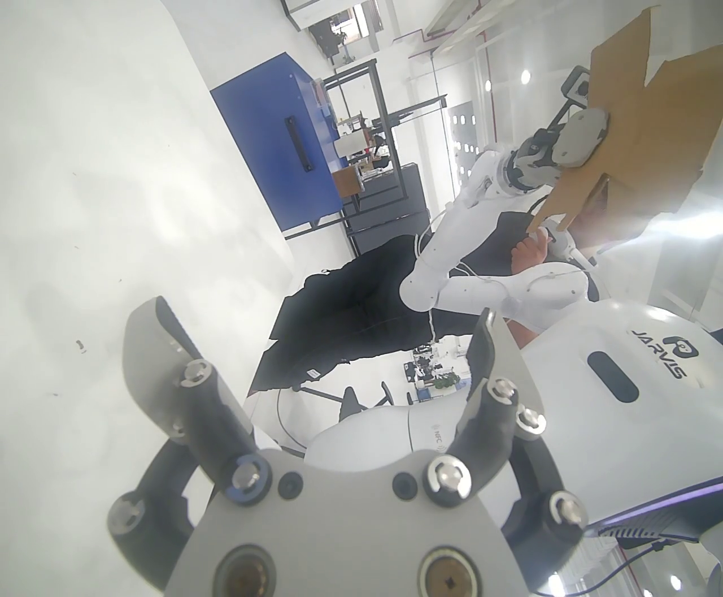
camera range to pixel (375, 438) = 40.7 cm
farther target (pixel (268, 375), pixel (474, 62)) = Pixel (474, 62)
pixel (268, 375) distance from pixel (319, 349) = 27.6 cm
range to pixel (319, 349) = 98.7 cm
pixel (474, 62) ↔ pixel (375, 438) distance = 775.3 cm
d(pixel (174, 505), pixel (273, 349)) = 104.6 cm
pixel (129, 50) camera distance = 33.9 cm
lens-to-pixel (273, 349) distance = 107.0 cm
